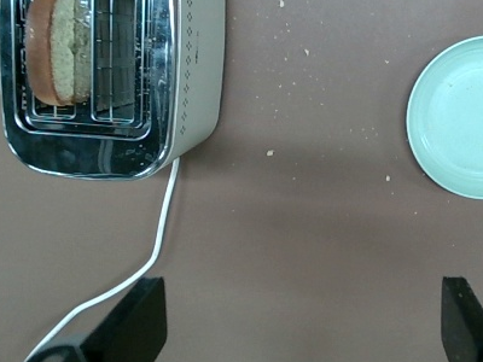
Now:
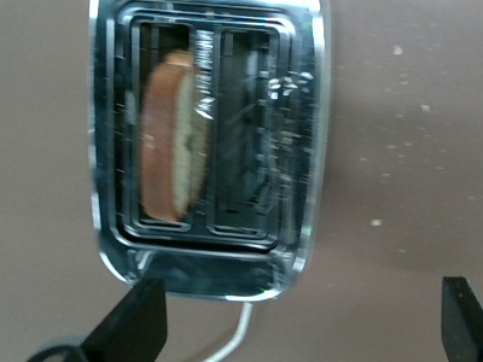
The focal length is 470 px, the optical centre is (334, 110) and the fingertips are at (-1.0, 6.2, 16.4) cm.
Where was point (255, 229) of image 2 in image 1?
[129, 120]
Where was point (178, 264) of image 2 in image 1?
[67, 147]
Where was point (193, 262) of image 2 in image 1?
[78, 144]
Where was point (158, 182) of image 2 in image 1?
[39, 66]
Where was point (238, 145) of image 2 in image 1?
[125, 61]
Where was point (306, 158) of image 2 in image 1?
[164, 58]
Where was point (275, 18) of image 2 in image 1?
out of view
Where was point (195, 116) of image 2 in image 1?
[77, 25]
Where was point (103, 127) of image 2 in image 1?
[7, 35]
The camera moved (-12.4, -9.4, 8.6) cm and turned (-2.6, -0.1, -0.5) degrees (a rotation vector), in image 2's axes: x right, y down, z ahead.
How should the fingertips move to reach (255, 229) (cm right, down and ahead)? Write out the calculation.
In image 1: (129, 120)
Lens distortion: small
Corrected for the turn = (129, 120) rotated by (2.6, 0.1, 0.5) degrees = (130, 97)
Parallax in y = 97 − 229 = -132 px
Pixels from centre = 97 − 110 = -13 px
Depth = (focal length × move down − pixels from centre × move ahead) ÷ parallax = (470 × (-9.4) − (-13) × 8.6) ÷ (-132) = (-4418 − (-111.8)) ÷ (-132) = -4306.2 ÷ (-132) = 32.6 cm
Right of the camera ≈ -5.6 cm
Down from the camera ≈ 8.4 cm
Offset = (right, down, depth) − fingertips = (-5.6, 8.4, 32.6) − (-1.0, 6.2, 16.4) = (-4.6, 2.2, 16.2) cm
Between the fingers? no
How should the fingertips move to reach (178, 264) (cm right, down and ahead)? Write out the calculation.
In image 1: (67, 147)
Lens distortion: small
Corrected for the turn = (67, 147) rotated by (2.6, 0.1, 0.5) degrees = (69, 123)
Parallax in y = 123 − 264 = -141 px
Pixels from centre = 123 − 110 = 13 px
Depth = (focal length × move down − pixels from centre × move ahead) ÷ parallax = (470 × (-9.4) − 13 × 8.6) ÷ (-141) = (-4418 − 111.8) ÷ (-141) = -4529.8 ÷ (-141) = 32.1 cm
Right of the camera ≈ -10.8 cm
Down from the camera ≈ 10.7 cm
Offset = (right, down, depth) − fingertips = (-10.8, 10.7, 32.1) − (-1.0, 6.2, 16.4) = (-9.8, 4.5, 15.7) cm
Between the fingers? no
